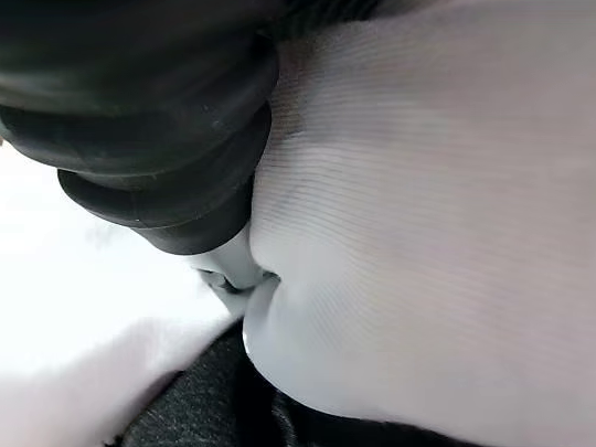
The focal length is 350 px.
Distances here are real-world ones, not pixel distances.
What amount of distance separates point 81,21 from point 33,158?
28mm

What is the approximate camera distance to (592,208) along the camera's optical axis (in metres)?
0.055

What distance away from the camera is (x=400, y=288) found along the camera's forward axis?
0.217 ft

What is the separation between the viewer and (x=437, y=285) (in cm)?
6.4

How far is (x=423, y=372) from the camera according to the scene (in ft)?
0.222

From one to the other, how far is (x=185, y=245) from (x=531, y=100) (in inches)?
2.62

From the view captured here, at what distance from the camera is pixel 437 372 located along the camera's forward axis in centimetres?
6.7

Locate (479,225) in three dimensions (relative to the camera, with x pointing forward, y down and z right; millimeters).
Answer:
(61, 0, 31)

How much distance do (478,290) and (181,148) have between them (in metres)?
0.058

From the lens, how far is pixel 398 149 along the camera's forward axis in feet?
0.200

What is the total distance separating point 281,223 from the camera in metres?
0.067

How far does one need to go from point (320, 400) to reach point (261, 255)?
3.4 centimetres

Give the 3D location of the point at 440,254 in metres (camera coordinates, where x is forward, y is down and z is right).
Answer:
(0.062, 0.005, 0.026)

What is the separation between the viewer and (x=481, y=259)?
0.061 metres

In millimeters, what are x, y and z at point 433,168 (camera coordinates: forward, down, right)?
(59, -9, 23)

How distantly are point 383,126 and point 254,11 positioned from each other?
0.030m

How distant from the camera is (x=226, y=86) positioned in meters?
0.064

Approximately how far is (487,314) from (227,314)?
58mm
